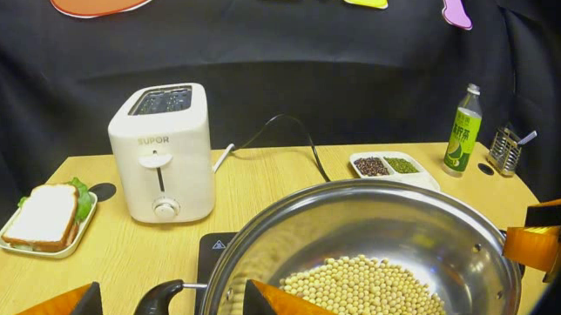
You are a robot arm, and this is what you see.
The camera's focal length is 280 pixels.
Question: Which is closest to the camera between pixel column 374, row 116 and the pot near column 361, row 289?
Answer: the pot near column 361, row 289

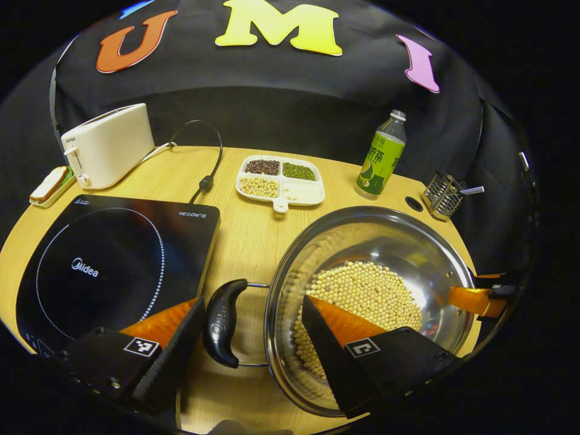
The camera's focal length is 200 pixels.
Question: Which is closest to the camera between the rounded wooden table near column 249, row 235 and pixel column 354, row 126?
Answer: the rounded wooden table near column 249, row 235

